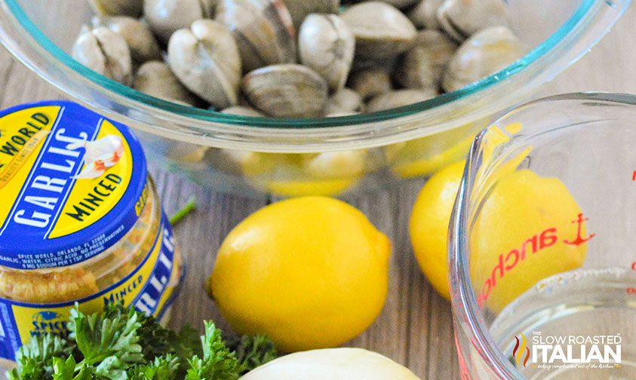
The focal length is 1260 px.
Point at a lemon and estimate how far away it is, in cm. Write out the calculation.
Position in the image: (302, 274)
Edges: (210, 286), (387, 262)
Size in pixels = √((387 − 210)² + (286 − 262)²) = 179 px
Actual size ≈ 8.5 cm
Distance = focal length × actual size ÷ size in pixels = 1260 × 8.5 ÷ 179 = 59.8 cm
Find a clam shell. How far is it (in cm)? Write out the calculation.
Position in the image: (207, 62)
Edges: (188, 29), (231, 105)
Size in pixels = √((231 − 188)² + (105 − 29)²) = 87 px
Actual size ≈ 4.5 cm
Distance = focal length × actual size ÷ size in pixels = 1260 × 4.5 ÷ 87 = 65.2 cm
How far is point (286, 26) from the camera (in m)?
0.66
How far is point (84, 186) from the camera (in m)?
0.58
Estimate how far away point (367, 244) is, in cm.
60.9
